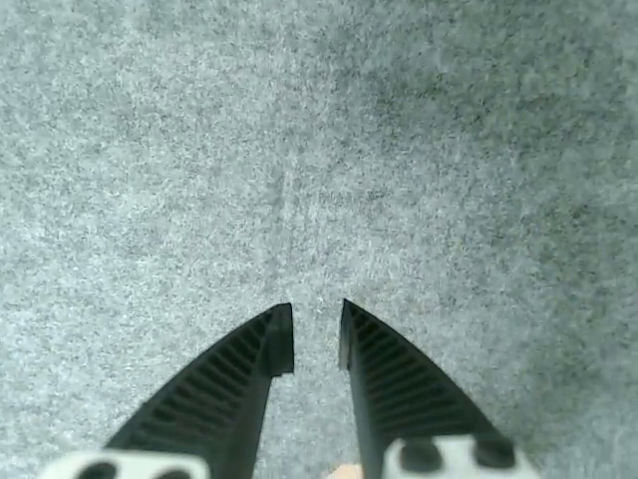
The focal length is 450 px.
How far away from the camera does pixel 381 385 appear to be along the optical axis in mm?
97

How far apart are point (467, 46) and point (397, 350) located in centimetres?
13.0

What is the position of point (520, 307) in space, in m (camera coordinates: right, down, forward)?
(0.098, 0.032, 0.218)

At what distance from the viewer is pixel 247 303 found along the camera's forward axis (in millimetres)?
216

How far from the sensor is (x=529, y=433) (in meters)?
0.243

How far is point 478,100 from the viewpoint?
0.607 feet

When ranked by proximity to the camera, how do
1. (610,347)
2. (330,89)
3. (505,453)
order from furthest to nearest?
(610,347) > (330,89) > (505,453)

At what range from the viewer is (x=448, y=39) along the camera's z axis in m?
0.177

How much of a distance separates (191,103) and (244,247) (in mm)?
66

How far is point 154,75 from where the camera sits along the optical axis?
0.181 meters

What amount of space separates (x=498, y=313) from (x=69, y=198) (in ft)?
0.674

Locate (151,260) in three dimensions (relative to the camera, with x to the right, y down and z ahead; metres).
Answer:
(-0.077, 0.009, 0.208)

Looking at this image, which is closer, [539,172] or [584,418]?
[539,172]

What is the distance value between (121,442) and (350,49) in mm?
156

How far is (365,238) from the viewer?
20.5 cm

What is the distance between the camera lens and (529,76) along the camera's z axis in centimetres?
18.2

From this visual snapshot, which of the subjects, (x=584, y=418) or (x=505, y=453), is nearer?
(x=505, y=453)

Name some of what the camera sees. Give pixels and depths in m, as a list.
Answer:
- bare table (319,150): 0.191 m
